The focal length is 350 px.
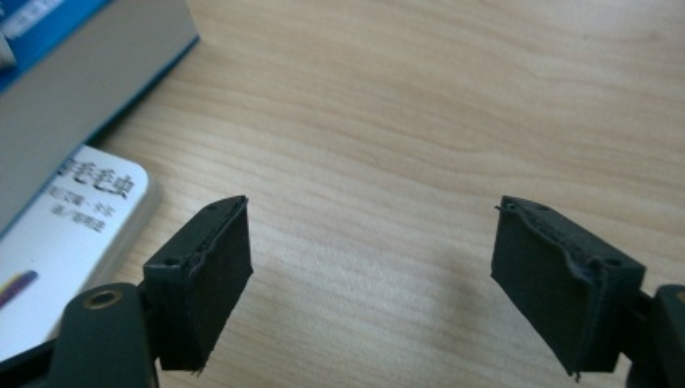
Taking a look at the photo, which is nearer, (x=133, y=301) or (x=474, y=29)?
(x=133, y=301)

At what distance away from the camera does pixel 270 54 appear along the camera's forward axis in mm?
162

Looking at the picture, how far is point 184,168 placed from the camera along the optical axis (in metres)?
0.137

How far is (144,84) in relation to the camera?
0.145m

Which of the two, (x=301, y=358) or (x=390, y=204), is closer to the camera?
(x=301, y=358)

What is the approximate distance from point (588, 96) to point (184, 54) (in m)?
0.182

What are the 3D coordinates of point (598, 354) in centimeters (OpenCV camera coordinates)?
(4.7, 3.0, 6.4)

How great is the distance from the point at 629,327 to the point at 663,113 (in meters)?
0.134

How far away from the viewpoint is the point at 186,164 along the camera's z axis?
0.452 feet

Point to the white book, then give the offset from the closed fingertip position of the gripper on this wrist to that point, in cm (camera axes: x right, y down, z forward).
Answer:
[63,225], offset (-10.0, 0.4, 0.2)

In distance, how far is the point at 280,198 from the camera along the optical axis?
13.1 centimetres

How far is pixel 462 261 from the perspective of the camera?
0.121 m

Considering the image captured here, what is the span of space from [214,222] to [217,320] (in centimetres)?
2.0

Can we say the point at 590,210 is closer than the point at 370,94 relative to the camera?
Yes

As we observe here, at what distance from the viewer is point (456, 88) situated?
0.153 meters

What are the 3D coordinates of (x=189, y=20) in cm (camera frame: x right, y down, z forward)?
(-6.8, -7.7, 15.5)

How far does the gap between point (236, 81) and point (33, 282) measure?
0.337ft

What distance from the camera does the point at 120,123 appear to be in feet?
0.479
